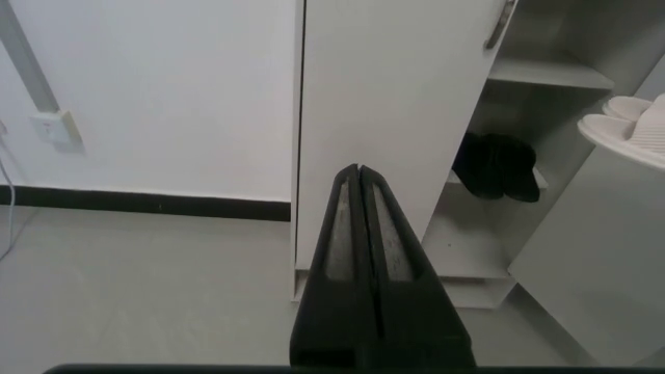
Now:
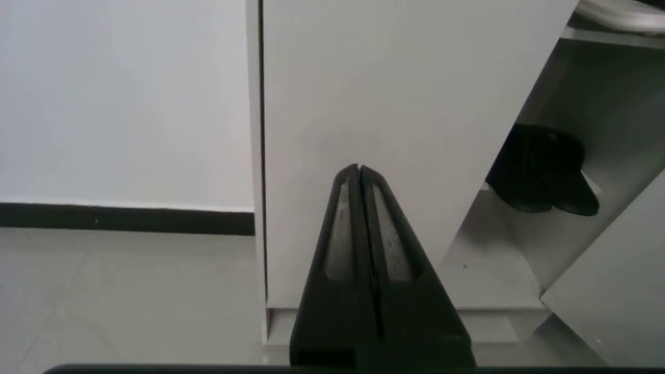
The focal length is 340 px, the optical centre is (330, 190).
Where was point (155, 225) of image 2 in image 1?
[206, 211]
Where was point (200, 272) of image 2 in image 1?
[242, 248]
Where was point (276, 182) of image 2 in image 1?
[311, 174]
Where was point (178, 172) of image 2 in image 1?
[227, 169]
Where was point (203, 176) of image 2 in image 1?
[246, 172]
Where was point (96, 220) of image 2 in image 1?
[161, 206]
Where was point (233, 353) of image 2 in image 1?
[270, 307]
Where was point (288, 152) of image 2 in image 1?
[320, 154]
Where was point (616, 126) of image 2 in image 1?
[557, 137]
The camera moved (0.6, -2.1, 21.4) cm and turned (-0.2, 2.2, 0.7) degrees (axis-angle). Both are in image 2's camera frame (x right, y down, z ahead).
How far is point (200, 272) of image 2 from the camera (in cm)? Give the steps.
Same point in image 1: (242, 248)
Lens distortion: small
Corrected for the turn = (242, 248) rotated by (0.2, -2.2, -0.7) degrees = (229, 249)
Parallax in x = 229 - 200 = 29 px
Pixels from centre = 229 - 330 = -101 px
Depth = (focal length * move right - pixels from centre * move ahead) / parallax = (340 * 0.6 - (-101) * 21.4) / 29 = (204 - (-2161.4)) / 29 = 2365.4 / 29 = 81.6 cm
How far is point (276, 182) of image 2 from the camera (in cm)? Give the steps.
Same point in image 1: (311, 174)
Lens distortion: small
Corrected for the turn = (311, 174) rotated by (0.2, -2.2, -0.7) degrees = (298, 173)
Parallax in x = 298 - 276 = 22 px
Pixels from centre = 298 - 330 = -32 px
Depth = (focal length * move right - pixels from centre * move ahead) / parallax = (340 * 0.6 - (-32) * 21.4) / 22 = (204 - (-684.8)) / 22 = 888.8 / 22 = 40.4 cm
